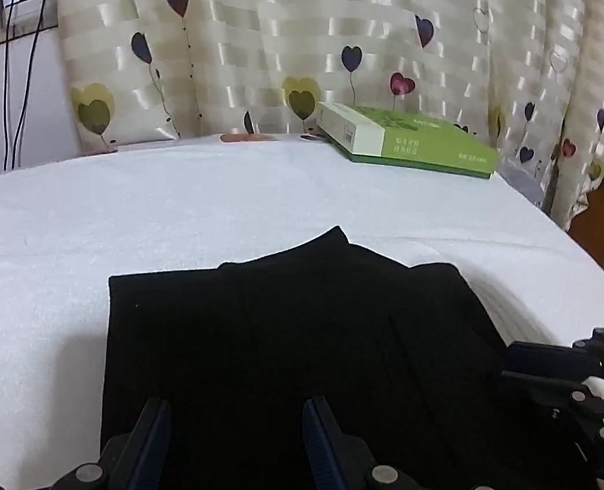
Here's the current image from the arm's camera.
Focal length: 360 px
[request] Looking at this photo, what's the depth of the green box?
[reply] Depth: 0.418 m.
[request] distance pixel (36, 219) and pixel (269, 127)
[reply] 0.392 m or so.
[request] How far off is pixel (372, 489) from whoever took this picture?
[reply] Estimated at 0.064 m.
